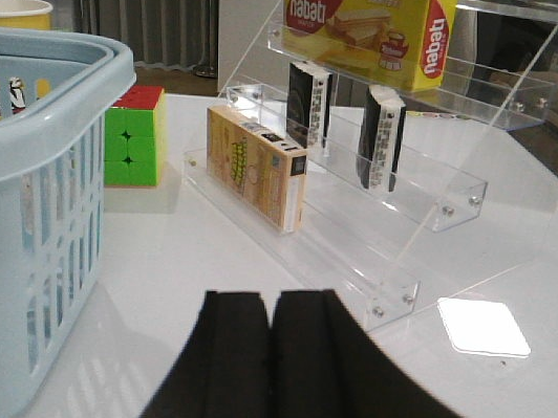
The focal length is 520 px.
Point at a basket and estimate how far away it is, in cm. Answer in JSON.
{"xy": [16, 180], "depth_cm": 22.0}
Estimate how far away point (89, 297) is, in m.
0.402
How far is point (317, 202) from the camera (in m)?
0.567
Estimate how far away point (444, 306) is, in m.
0.420
